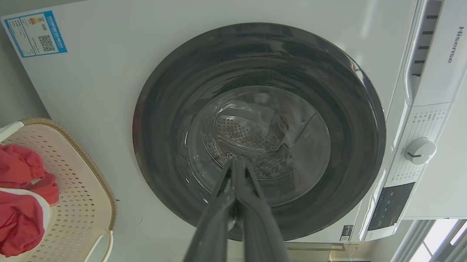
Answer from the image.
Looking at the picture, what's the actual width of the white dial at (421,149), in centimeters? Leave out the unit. 4.6
